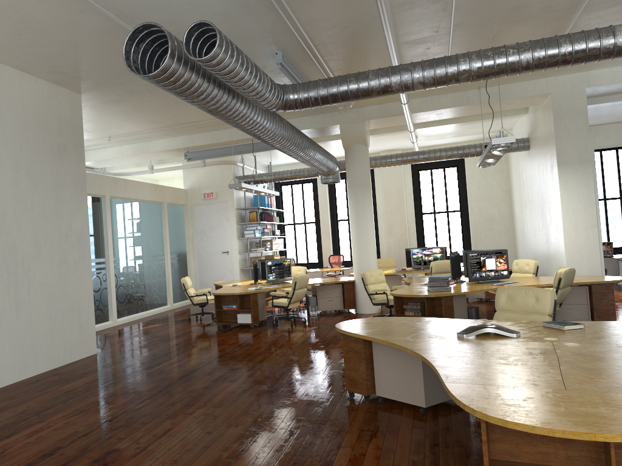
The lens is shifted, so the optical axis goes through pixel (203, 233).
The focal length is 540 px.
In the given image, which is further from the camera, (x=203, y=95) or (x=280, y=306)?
(x=280, y=306)

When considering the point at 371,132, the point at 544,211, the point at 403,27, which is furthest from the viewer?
the point at 371,132

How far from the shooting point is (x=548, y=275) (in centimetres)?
1172

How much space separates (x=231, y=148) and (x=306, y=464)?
9881 mm

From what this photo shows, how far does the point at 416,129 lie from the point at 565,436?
12.3 m

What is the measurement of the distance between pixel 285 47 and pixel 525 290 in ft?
14.5

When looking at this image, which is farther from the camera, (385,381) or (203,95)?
(203,95)

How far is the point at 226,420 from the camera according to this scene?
5156 millimetres

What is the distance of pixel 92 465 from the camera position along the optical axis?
14.0 ft

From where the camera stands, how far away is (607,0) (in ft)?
22.2

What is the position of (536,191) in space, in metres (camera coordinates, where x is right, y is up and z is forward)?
(7.62, 0.95, 12.34)

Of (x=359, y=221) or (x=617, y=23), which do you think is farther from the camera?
(x=359, y=221)

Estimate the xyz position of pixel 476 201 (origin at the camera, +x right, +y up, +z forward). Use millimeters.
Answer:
(8517, 976, 16798)

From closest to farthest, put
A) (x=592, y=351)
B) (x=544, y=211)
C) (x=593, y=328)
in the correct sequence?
(x=592, y=351) → (x=593, y=328) → (x=544, y=211)

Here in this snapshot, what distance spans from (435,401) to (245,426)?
5.85 ft

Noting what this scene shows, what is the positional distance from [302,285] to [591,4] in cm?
623

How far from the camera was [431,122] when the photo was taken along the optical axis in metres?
13.4

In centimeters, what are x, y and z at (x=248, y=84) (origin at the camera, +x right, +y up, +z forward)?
(48, 161, 580)

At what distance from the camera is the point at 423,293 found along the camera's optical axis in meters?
8.31

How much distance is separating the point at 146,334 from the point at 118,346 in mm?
1192

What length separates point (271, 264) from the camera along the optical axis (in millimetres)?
12079

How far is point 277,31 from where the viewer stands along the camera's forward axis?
706 centimetres

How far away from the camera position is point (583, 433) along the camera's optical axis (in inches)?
94.0
